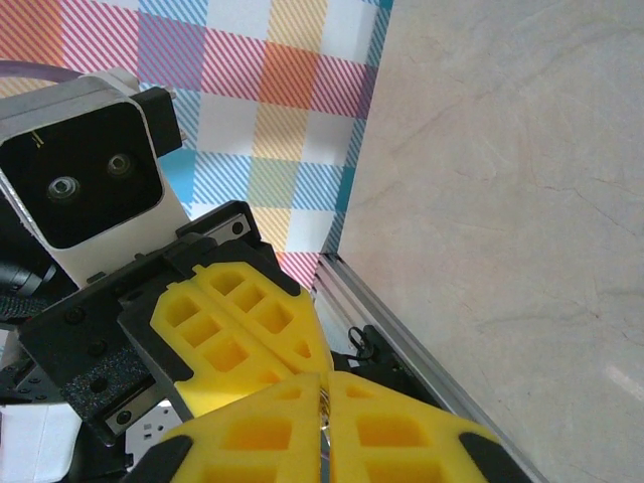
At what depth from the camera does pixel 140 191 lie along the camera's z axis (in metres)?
0.138

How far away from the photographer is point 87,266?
14.1cm

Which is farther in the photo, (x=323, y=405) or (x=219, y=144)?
(x=219, y=144)

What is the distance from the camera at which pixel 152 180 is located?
0.139 m

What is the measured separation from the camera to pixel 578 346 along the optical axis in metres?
0.317

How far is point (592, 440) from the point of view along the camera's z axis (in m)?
0.306

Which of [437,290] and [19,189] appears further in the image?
[437,290]

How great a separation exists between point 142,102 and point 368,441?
11.9 cm

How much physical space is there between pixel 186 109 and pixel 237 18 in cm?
14.9

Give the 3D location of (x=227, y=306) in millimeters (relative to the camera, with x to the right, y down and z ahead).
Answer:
(-29, 21, 129)

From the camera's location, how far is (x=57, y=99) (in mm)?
115

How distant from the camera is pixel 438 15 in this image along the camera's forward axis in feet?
1.573

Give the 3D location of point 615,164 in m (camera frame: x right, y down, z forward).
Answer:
(0.225, -0.059, 0.295)

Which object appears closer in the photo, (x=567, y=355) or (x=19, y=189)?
(x=19, y=189)

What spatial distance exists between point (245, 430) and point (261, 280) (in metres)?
0.070

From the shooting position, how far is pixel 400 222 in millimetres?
540

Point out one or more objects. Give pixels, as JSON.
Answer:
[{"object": "key", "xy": [324, 413]}]

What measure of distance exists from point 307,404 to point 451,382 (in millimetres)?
424
